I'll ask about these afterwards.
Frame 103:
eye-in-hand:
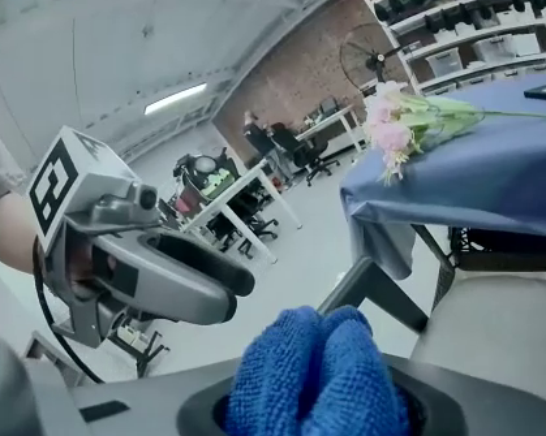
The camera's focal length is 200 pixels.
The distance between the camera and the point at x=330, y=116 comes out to 3.35 m.
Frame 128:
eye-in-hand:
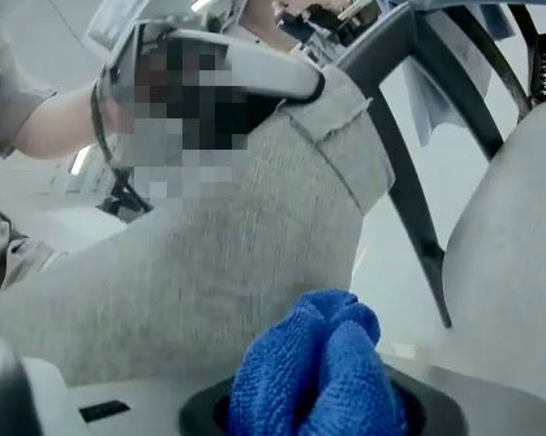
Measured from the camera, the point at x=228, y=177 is 0.11 m away.
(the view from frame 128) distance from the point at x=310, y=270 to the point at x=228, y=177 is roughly 0.07 m
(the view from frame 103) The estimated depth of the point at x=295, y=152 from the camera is 3.51 m.
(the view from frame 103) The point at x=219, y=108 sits 5.12 m from the camera.
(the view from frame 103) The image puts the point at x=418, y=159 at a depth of 0.21 m.
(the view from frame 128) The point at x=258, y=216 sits 0.11 m from the camera.
